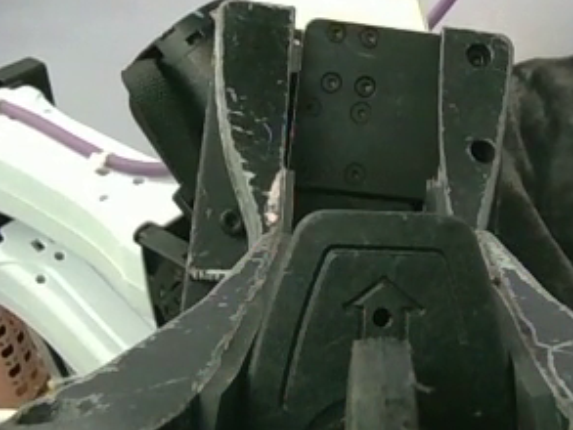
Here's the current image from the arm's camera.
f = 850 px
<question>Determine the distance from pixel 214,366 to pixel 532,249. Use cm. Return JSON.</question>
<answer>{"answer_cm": 46.1}</answer>
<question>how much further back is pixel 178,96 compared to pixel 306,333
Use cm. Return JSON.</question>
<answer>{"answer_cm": 22.3}</answer>
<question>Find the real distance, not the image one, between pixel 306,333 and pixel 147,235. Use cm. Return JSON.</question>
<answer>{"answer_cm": 30.2}</answer>
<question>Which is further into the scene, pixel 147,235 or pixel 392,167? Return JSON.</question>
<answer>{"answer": "pixel 147,235"}</answer>
